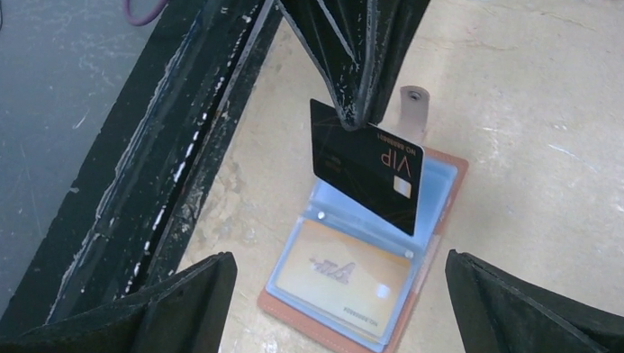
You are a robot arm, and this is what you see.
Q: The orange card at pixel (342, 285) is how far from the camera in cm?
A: Roughly 27.2 cm.
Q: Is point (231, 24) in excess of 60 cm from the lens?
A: no
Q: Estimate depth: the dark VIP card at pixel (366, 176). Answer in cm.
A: 20.9 cm or so.
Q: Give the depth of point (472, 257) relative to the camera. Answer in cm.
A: Close to 13.0 cm.
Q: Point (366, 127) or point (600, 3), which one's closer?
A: I'd say point (366, 127).
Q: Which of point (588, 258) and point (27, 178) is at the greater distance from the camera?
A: Farther: point (27, 178)
